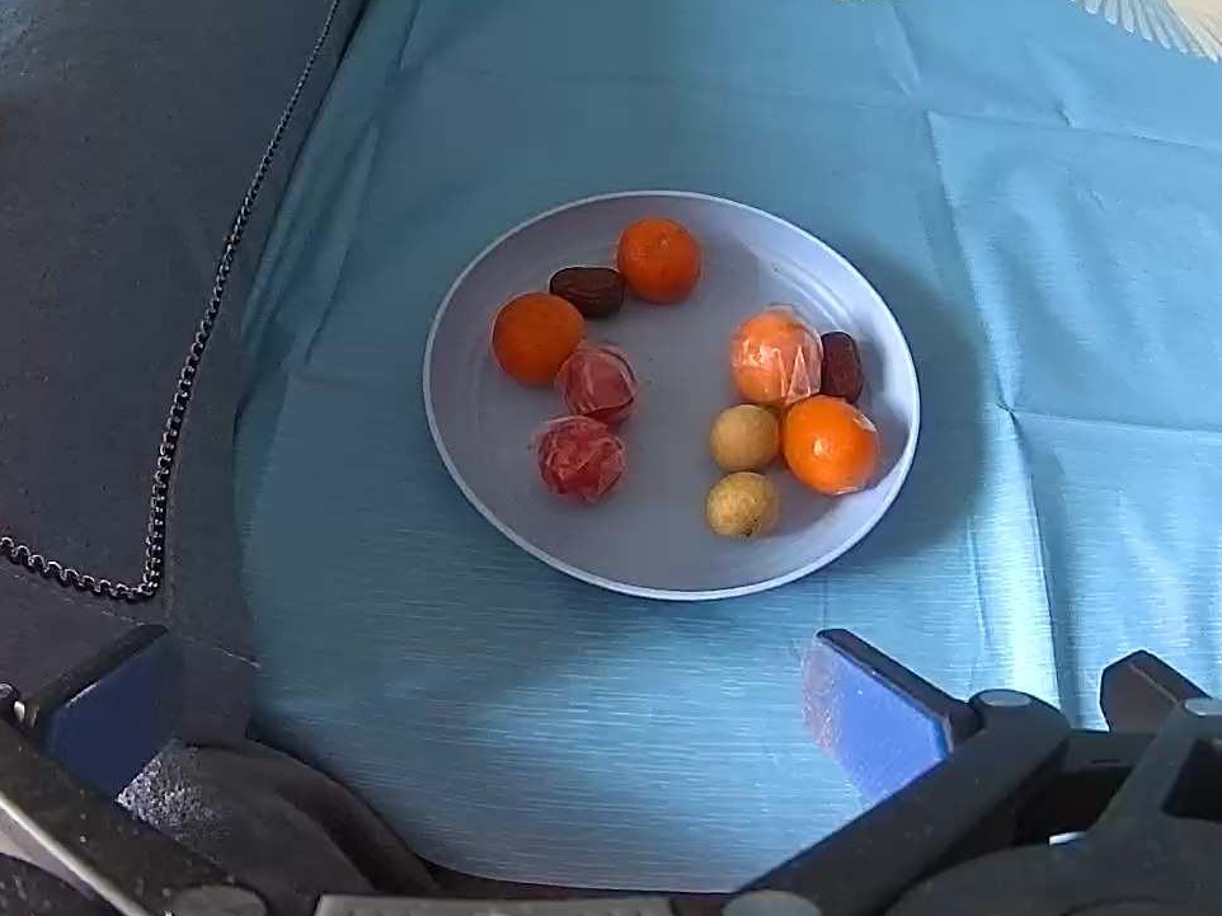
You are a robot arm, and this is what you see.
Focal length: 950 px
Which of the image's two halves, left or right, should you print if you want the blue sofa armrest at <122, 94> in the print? Left.
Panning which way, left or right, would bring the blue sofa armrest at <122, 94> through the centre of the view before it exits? Left.
